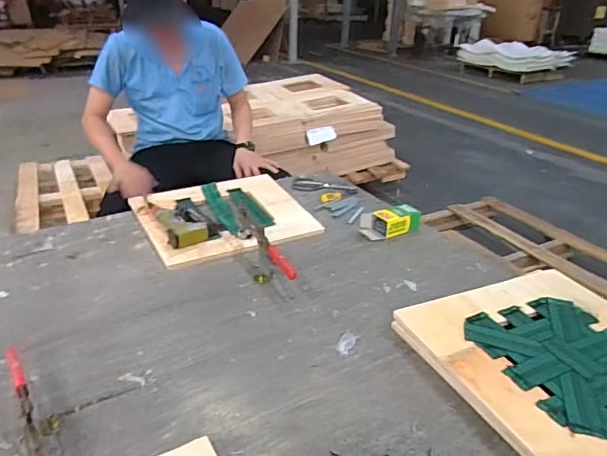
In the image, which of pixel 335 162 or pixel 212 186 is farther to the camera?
pixel 335 162

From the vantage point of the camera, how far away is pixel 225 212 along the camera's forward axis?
53.07 inches

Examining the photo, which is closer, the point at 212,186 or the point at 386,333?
the point at 386,333

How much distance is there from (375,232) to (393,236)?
4.8 centimetres

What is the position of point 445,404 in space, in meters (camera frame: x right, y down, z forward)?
(0.224, 0.279, 0.759)

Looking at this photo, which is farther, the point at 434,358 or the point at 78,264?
the point at 78,264

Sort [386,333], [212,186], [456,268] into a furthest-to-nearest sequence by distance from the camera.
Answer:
[212,186] → [456,268] → [386,333]

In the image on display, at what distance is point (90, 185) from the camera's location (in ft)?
8.592

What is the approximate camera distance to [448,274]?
1.093 meters

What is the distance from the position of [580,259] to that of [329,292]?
5.082 feet

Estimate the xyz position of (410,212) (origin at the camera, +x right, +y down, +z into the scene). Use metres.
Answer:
(0.283, -0.040, 1.269)

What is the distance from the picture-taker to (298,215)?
1313 mm

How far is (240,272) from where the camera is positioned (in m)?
1.087

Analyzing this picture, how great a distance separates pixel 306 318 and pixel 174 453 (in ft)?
1.202

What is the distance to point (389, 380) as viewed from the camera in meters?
0.807

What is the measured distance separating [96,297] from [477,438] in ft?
2.542

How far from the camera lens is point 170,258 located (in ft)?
3.681

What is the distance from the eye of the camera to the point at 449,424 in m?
0.725

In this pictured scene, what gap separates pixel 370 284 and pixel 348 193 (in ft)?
1.596

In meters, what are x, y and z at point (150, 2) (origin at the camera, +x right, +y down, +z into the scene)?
(-0.473, -0.697, 1.483)

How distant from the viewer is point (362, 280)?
3.552 feet

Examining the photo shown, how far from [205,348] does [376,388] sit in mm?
310

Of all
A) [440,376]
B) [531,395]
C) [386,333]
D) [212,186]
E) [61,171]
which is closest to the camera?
[531,395]
